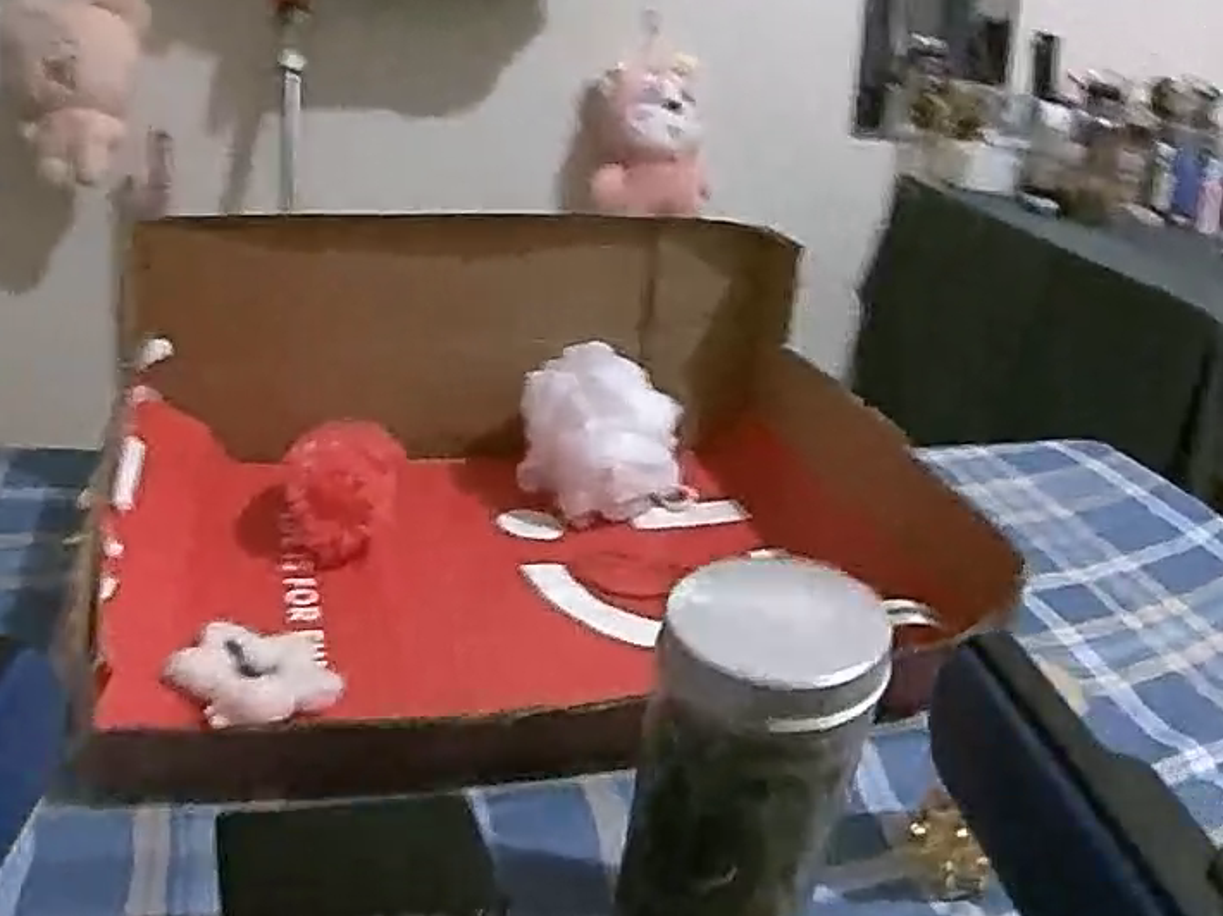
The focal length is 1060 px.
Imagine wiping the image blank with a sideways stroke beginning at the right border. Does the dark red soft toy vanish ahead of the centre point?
No.
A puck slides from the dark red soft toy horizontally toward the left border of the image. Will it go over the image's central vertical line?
No.
